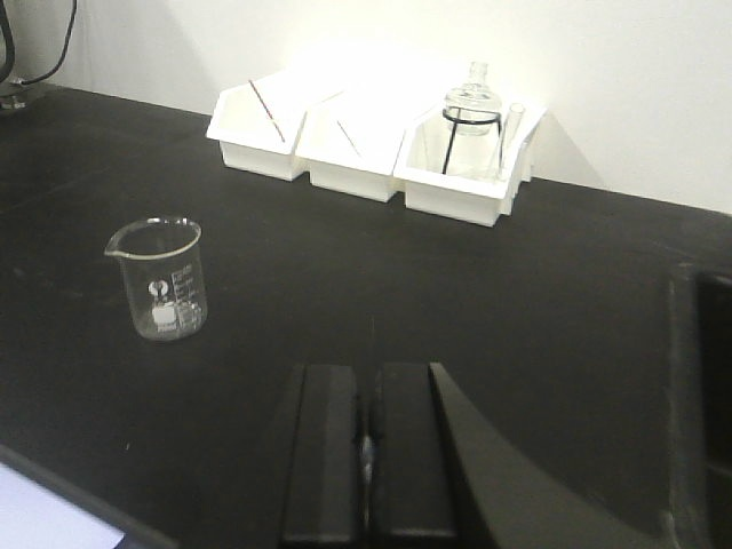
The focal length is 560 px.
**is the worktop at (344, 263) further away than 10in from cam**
Yes

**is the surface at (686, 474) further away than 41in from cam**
No

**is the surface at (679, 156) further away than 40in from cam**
No

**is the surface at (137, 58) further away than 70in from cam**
No

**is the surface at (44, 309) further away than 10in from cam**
Yes

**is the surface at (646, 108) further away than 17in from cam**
Yes

